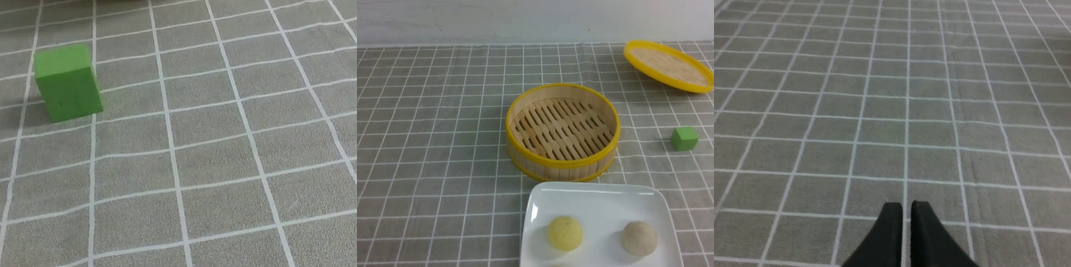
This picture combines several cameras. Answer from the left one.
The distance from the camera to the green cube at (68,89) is 0.38m.
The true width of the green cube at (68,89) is 0.04m.
